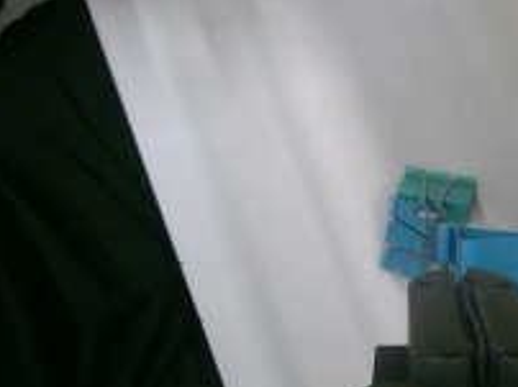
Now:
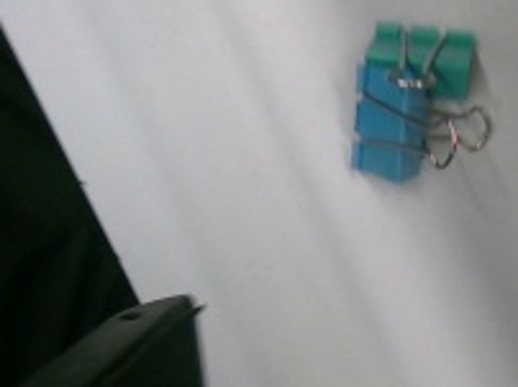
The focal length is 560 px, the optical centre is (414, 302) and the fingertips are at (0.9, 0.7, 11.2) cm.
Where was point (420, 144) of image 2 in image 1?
[432, 255]
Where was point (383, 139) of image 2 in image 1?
[405, 249]
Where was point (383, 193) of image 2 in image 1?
[402, 287]
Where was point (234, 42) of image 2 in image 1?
[303, 173]
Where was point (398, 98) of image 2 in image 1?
[418, 223]
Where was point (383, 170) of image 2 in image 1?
[403, 270]
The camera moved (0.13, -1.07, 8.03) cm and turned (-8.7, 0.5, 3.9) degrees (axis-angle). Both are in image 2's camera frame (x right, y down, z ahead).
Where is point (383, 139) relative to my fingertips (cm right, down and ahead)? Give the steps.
In image 1: (405, 249)
Lens distortion: small
Without the rotation = (405, 249) rotated by (8.7, -0.5, -3.9) degrees = (393, 162)
Shift in y = 162 - 139 = 23 px
Pixels from centre = 162 - 302 = -140 px
Depth = (focal length * move down - pixels from centre * move ahead) / shift = (560 * (-1.07) - (-140) * 8.03) / 23 = (-599.2 - (-1124.2)) / 23 = 525 / 23 = 22.8 cm
Right of the camera = (x - centre x) * depth / focal length = (383 - 414) * 22.8 / 560 = -1.3 cm
Down from the camera = (y - centre y) * depth / focal length = (139 - 302) * 22.8 / 560 = -6.6 cm
Offset = (right, down, depth) - fingertips = (-1.3, -6.6, 22.8) - (0.9, 0.7, 11.2) = (-2.2, -7.3, 11.6) cm
Between the fingers? no
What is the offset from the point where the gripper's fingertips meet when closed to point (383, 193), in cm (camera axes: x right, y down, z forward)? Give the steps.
In image 1: (402, 287)
Lens distortion: small
Without the rotation = (402, 287) rotated by (8.7, -0.5, -3.9) degrees = (393, 202)
Shift in x = 393 - 383 = 10 px
Pixels from centre = 393 - 414 = -21 px
Depth = (focal length * move right - pixels from centre * move ahead) / shift = (560 * 0.13 - (-21) * 8.03) / 10 = (72.8 - (-168.63)) / 10 = 241.43 / 10 = 24.1 cm
Right of the camera = (x - centre x) * depth / focal length = (383 - 414) * 24.1 / 560 = -1.3 cm
Down from the camera = (y - centre y) * depth / focal length = (193 - 302) * 24.1 / 560 = -4.7 cm
Offset = (right, down, depth) - fingertips = (-1.3, -4.7, 24.1) - (0.9, 0.7, 11.2) = (-2.2, -5.4, 12.9) cm
Between the fingers? no
